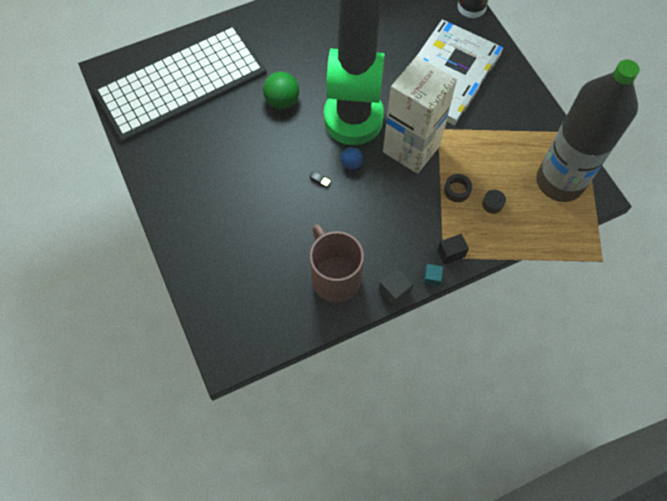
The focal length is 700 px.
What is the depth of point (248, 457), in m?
1.777
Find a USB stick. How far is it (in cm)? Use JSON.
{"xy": [318, 179], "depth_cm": 123.1}
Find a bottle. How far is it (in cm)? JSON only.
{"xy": [589, 133], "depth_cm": 103.7}
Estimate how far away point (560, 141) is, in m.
1.110
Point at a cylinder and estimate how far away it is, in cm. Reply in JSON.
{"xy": [493, 201], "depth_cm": 120.2}
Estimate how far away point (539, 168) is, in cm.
123.9
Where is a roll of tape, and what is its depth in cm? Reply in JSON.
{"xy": [460, 180], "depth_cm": 123.1}
